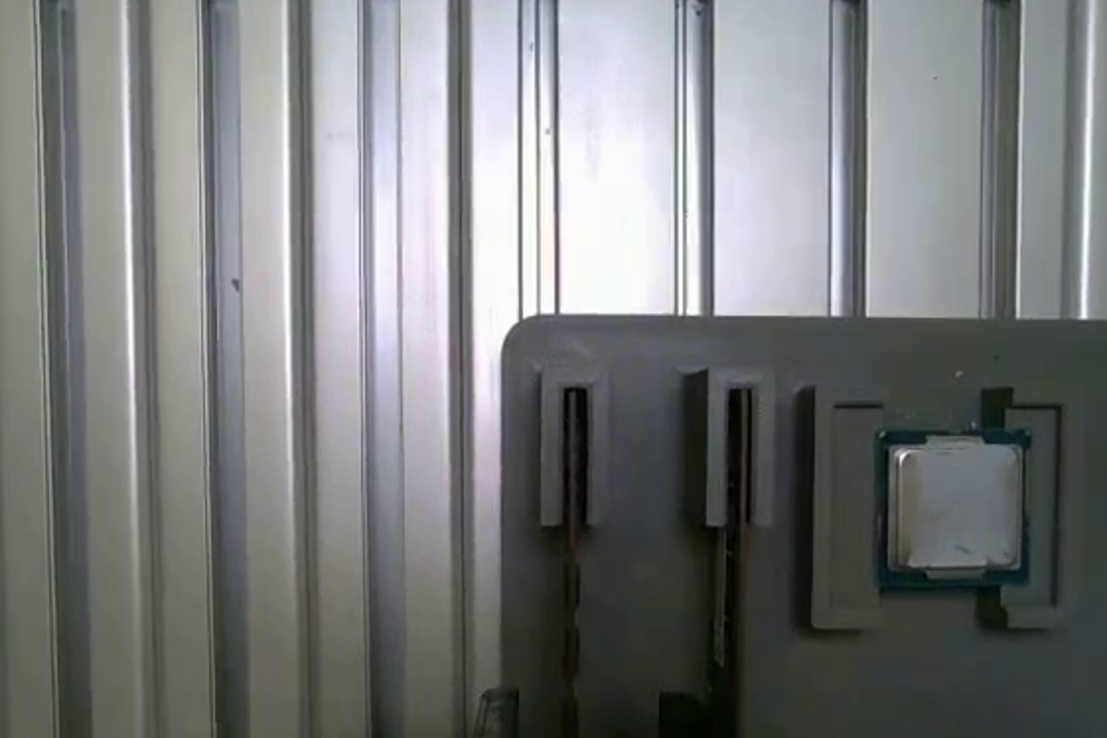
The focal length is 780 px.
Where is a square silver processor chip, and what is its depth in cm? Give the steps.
Position in the image: (958, 486)
Endpoints: (955, 437), (955, 577)
Apparent span = 577 - 437 = 140 px
Physical span ≈ 3.3 cm
Distance = focal length * physical span / apparent span = 780 * 3.3 / 140 = 18.4 cm
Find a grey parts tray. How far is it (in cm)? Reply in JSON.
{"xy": [1015, 697], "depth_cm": 19.5}
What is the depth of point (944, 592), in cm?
19.4
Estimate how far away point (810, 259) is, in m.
0.197
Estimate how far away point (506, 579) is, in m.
0.194
